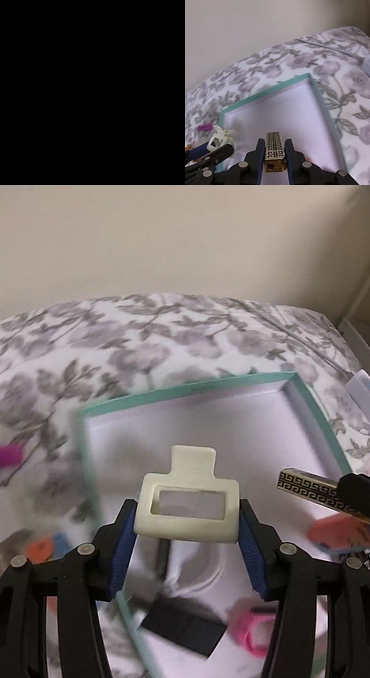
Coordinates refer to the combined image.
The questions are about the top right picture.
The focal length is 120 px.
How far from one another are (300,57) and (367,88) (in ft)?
0.61

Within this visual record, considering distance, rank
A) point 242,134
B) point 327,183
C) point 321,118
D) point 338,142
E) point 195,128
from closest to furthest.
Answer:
point 327,183 < point 338,142 < point 321,118 < point 242,134 < point 195,128

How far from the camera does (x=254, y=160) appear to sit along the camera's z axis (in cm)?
7.7

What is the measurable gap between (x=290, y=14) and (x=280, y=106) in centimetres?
30.5

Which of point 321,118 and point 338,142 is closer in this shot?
point 338,142

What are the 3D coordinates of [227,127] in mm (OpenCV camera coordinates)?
(-125, 84, 267)

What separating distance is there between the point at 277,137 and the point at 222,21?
0.41 meters

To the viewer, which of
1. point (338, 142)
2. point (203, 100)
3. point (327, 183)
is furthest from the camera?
point (203, 100)

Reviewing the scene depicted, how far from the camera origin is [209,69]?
1.566 feet

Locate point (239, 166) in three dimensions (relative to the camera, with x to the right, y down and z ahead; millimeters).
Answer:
(-26, 50, 67)

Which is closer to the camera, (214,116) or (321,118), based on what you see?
(321,118)

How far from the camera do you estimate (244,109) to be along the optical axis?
27.7 cm

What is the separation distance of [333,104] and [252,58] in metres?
0.32

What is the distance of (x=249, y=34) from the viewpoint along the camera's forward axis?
380 mm

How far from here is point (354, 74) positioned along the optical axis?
0.22 m

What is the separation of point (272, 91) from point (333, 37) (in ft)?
0.87

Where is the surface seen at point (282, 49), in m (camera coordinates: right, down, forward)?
(0.018, -0.141, 0.366)

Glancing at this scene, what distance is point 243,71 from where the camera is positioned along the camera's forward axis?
384 mm

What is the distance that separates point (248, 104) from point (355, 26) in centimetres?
47.6

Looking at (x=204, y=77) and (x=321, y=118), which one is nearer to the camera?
(x=321, y=118)

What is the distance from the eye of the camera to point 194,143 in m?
0.30

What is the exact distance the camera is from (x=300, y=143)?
0.18 m

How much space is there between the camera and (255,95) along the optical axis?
0.26 meters
